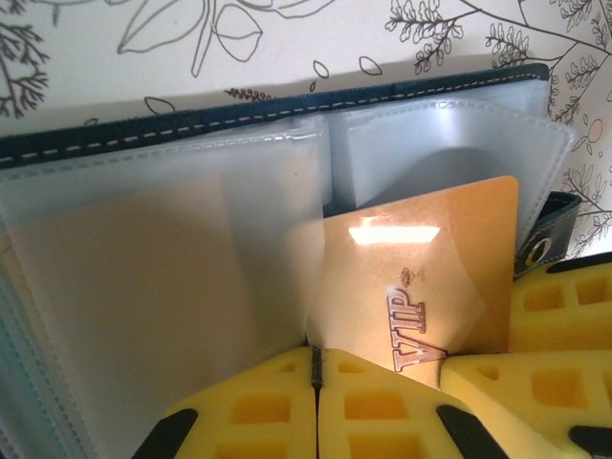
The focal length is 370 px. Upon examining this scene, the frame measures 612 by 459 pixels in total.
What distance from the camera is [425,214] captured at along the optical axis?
83 millimetres

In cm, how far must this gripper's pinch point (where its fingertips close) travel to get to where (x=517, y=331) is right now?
5.6

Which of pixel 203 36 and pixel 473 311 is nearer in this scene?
pixel 203 36

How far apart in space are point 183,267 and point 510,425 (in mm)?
77

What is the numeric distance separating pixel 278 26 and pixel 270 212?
1.47 inches

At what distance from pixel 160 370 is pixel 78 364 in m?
0.01

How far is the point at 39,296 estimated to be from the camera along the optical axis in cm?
6.0

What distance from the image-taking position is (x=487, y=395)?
86mm

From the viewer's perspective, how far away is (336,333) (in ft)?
0.30

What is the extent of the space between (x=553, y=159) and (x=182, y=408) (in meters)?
0.10

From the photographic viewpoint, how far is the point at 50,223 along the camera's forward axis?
5.8 cm

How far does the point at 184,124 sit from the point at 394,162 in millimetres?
46

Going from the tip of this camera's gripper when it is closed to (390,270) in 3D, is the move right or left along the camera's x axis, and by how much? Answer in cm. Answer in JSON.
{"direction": "right", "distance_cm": 1.7}

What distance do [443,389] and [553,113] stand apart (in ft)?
0.32

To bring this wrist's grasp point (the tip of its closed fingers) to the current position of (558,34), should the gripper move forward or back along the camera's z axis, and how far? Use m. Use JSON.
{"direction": "forward", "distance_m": 0.020}

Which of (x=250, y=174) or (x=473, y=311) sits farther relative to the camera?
(x=473, y=311)

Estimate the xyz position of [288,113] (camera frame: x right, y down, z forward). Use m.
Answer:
(-0.004, -0.024, 0.076)

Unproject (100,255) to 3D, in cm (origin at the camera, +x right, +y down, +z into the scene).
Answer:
(-3.5, 0.4, 6.3)

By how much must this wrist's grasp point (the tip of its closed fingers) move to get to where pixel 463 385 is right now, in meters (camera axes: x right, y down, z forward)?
(0.038, 0.005, 0.001)

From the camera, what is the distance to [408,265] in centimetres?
8.8

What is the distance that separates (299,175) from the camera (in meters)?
0.07

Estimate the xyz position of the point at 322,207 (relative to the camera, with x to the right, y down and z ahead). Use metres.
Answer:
(0.003, -0.005, 0.081)

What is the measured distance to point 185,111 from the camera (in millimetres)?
69

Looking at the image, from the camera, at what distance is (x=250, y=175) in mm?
70

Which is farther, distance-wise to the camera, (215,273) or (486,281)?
(486,281)
